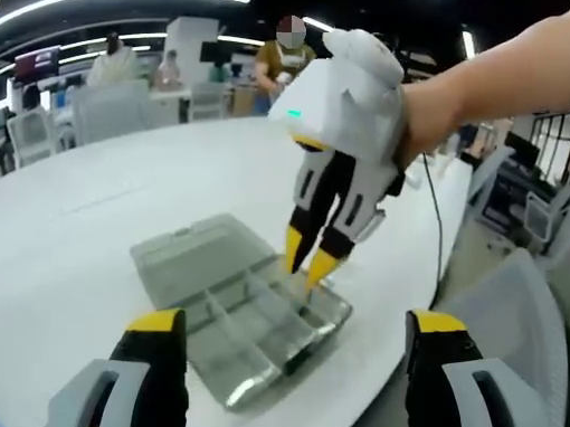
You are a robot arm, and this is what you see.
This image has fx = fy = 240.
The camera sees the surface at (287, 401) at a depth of 6.9 inches.
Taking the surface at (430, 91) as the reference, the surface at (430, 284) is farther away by 7.1 inches.
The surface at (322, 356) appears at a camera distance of 8.8 inches.
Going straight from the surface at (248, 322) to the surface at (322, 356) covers 3.6 inches.
